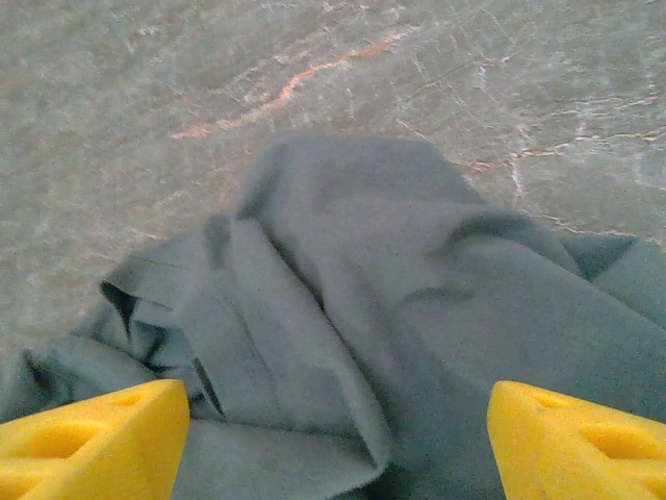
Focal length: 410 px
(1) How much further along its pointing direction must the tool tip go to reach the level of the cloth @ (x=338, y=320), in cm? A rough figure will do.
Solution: 8cm
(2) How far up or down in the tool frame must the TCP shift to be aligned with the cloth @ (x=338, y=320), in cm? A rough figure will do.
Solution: down: 3cm
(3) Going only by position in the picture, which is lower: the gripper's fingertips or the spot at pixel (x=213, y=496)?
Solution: the spot at pixel (x=213, y=496)
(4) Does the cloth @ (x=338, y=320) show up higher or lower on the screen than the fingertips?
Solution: higher
